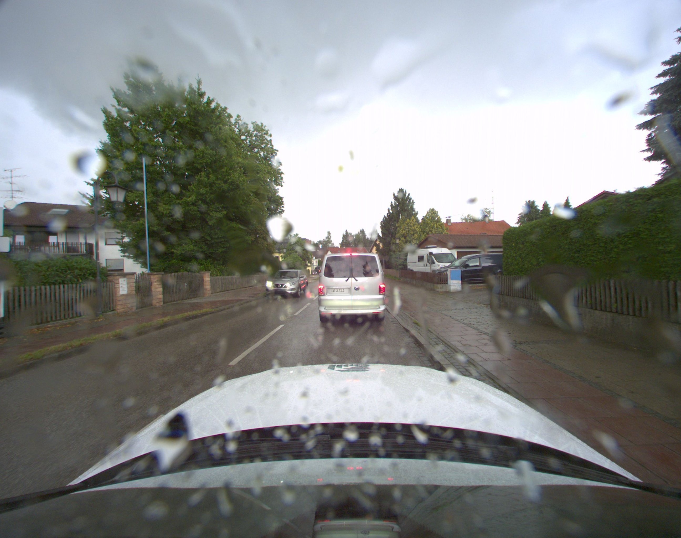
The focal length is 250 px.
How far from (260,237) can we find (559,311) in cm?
1905

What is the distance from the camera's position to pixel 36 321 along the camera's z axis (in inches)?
262

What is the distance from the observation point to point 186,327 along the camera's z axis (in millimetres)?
7073

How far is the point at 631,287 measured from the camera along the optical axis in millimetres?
4144

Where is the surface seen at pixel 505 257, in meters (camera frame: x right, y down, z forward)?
(5.13, -0.32, 8.18)

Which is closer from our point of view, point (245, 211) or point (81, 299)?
point (81, 299)

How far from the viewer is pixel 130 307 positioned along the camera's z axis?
954 centimetres

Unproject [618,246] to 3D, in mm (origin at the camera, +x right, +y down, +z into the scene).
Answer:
(4614, -352, 4306)

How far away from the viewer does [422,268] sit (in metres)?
20.4

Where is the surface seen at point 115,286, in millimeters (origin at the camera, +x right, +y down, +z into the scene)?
(-8110, 659, 8982)

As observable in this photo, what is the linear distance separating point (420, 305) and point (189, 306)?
32.1 feet

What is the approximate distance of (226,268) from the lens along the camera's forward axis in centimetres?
1823

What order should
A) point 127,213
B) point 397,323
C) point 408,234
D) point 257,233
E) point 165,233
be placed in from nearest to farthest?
point 397,323 → point 165,233 → point 127,213 → point 257,233 → point 408,234

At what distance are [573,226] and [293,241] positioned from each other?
162 feet

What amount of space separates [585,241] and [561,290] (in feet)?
3.99

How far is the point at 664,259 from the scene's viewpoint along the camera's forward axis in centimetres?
370

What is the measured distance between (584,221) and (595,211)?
0.80 feet

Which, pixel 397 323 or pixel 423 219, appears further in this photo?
pixel 423 219

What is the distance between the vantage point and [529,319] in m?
6.28

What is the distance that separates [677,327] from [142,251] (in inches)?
722

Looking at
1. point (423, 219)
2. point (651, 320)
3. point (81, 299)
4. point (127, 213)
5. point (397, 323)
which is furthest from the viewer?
point (423, 219)

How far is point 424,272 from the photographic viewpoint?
16673mm

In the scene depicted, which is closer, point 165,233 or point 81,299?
point 81,299
